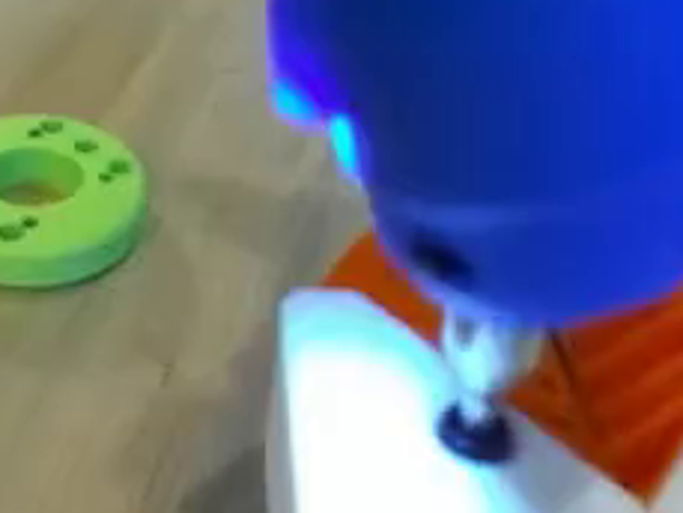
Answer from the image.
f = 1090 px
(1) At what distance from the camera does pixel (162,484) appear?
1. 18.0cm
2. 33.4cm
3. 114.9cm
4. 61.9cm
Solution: 2
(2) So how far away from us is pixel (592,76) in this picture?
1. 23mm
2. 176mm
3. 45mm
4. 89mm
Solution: 4
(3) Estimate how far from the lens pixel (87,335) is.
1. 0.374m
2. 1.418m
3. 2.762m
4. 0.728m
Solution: 1
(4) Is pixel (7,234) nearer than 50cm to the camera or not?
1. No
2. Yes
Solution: 2
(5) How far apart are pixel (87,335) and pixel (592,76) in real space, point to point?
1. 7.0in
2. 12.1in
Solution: 2
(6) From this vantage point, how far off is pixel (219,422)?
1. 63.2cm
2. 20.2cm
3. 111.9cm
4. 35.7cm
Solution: 4
